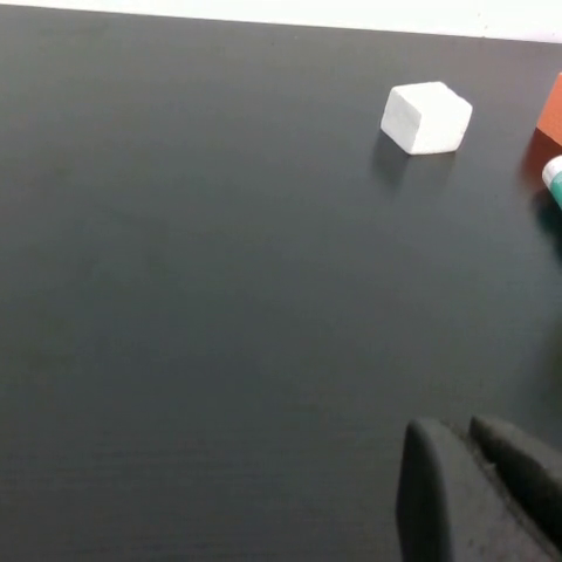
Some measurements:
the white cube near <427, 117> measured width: 49mm.
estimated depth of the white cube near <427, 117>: 399mm.
